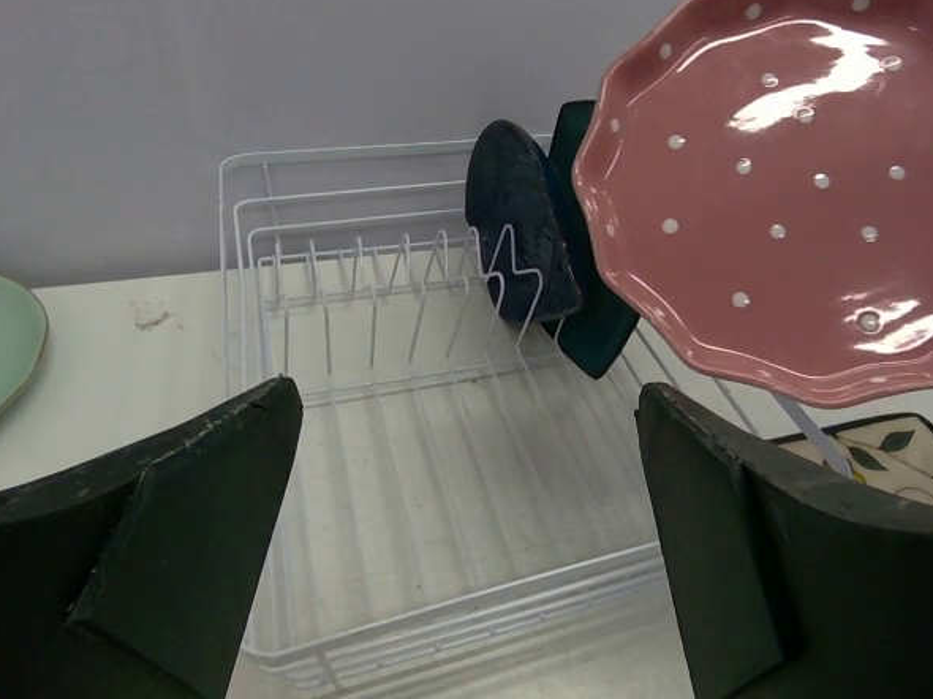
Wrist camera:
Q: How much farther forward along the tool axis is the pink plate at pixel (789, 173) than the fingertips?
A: 140 mm more.
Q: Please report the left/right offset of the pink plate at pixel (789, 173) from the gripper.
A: From here, 136 mm to the right.
